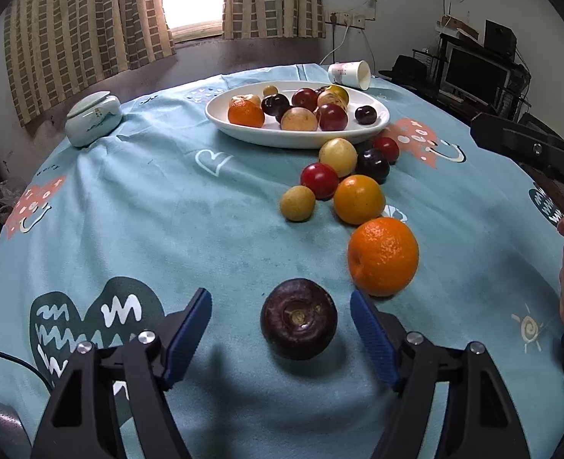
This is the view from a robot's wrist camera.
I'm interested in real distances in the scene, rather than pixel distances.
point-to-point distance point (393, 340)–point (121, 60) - 1.040 meters.
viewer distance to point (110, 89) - 0.713 meters.
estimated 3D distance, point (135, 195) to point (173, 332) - 0.185 meters.
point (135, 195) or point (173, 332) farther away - Point (135, 195).
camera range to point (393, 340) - 0.072 meters.
